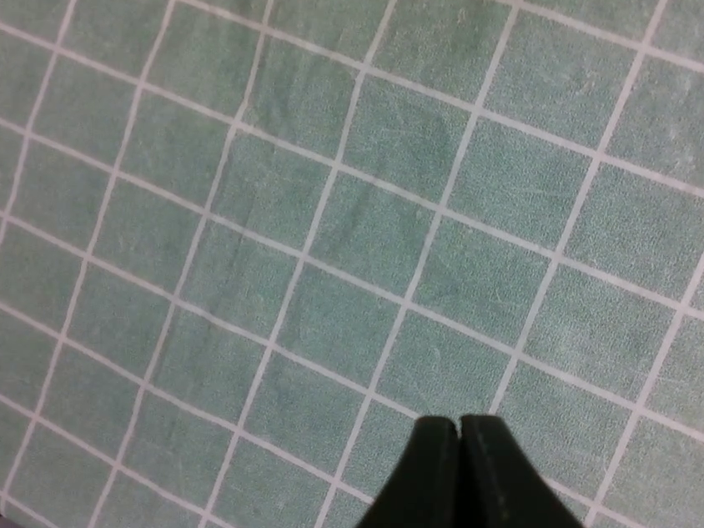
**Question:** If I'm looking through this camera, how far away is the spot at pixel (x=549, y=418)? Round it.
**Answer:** Its depth is about 11 in.

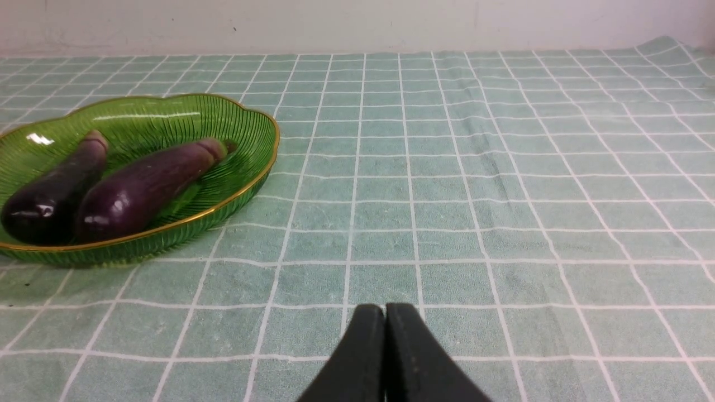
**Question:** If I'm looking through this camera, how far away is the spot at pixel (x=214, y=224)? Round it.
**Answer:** Its depth is about 15 in.

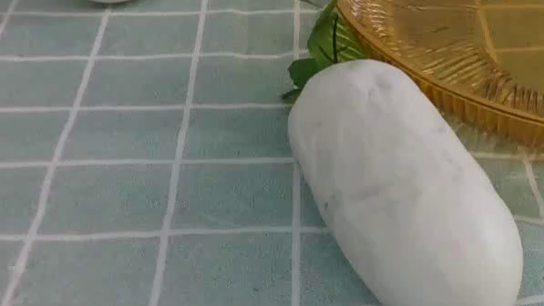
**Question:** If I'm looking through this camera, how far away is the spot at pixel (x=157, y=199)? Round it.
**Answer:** Its depth is about 13 in.

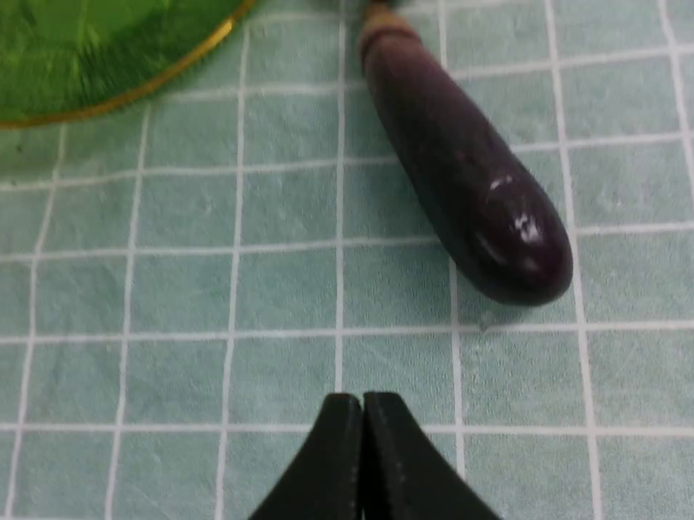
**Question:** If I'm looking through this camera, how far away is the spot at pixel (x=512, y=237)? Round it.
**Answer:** Its depth is about 9 in.

